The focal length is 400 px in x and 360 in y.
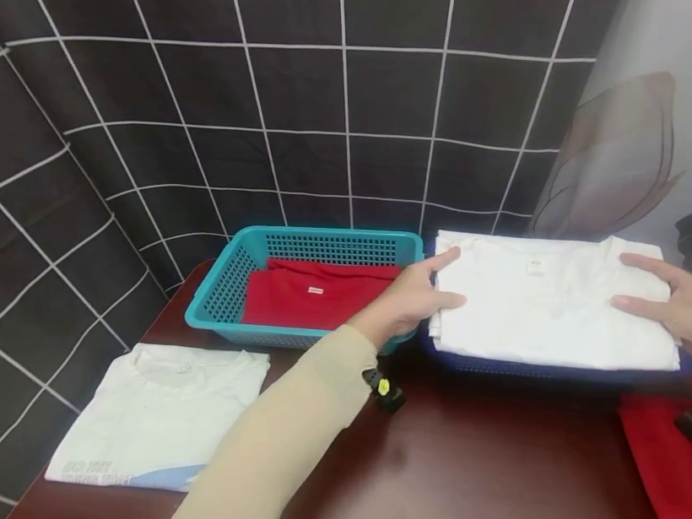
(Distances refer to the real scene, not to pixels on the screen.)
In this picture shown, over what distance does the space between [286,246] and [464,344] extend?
16.85 inches

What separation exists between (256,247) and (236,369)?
25.9 cm

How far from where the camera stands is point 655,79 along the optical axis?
453mm

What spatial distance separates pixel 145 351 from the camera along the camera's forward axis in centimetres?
65.0

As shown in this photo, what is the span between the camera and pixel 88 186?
58.3 cm

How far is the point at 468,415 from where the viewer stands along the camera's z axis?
0.559 metres

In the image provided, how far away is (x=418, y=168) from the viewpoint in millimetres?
609

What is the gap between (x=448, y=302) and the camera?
485 millimetres

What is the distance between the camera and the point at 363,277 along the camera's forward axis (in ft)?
2.488

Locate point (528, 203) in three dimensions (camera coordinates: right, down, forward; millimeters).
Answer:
(292, -99, 616)

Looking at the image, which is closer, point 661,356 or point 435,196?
point 661,356

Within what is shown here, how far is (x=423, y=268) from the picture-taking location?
49.0cm

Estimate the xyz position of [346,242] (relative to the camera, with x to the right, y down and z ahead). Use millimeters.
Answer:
(2, -37, 749)

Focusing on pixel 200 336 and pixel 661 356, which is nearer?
pixel 661 356

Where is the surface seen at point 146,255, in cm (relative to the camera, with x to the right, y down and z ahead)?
(-36.1, -0.8, 74.3)

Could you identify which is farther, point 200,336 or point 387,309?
point 200,336

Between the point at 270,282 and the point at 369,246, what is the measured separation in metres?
0.199

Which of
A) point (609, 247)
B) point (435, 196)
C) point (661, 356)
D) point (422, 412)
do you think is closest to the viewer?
point (661, 356)

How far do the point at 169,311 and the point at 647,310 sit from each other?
72.5 cm

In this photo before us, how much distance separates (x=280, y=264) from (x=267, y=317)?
140 millimetres

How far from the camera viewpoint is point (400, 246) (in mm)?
710

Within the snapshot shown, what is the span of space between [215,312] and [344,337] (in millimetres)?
312

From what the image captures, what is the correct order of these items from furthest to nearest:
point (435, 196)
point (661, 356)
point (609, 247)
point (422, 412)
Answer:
1. point (435, 196)
2. point (422, 412)
3. point (609, 247)
4. point (661, 356)
